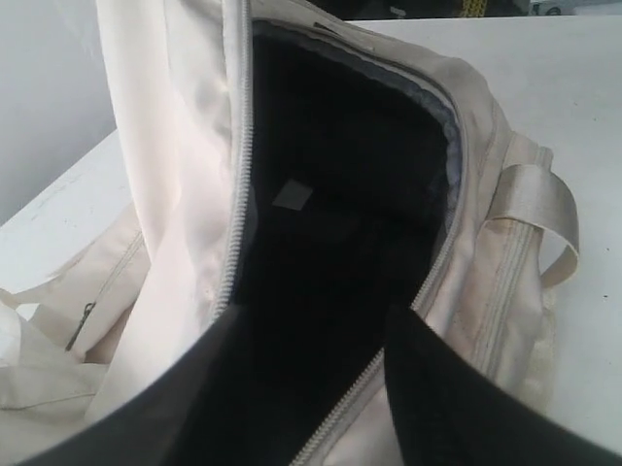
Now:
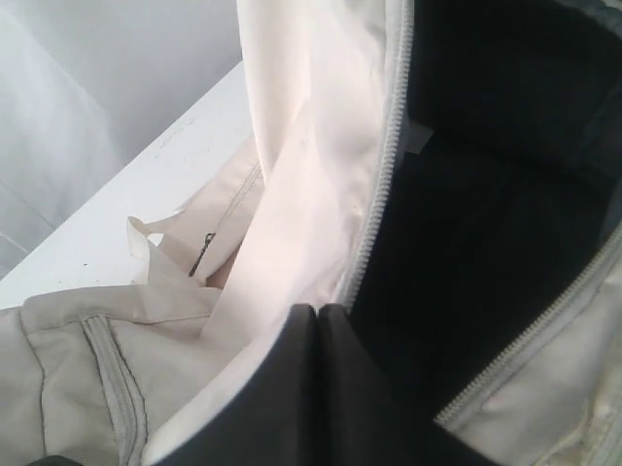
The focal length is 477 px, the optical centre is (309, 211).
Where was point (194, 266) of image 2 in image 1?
[72, 340]
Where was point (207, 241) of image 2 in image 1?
[86, 312]
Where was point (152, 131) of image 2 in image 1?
[29, 190]
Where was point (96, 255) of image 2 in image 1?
out of view
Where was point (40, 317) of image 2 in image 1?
out of view
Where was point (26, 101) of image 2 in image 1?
out of view
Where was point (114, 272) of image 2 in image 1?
out of view
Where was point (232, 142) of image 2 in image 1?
[119, 200]
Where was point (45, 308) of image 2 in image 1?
out of view
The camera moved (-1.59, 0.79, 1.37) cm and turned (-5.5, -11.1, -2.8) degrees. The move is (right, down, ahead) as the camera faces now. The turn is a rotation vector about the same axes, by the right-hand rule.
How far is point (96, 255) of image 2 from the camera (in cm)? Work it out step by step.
In image 1: out of view, so can't triangulate
Depth by eye ~ 56.8 cm
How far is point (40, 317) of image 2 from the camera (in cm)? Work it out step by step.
In image 1: out of view, so can't triangulate
Depth by eye ~ 27.9 cm
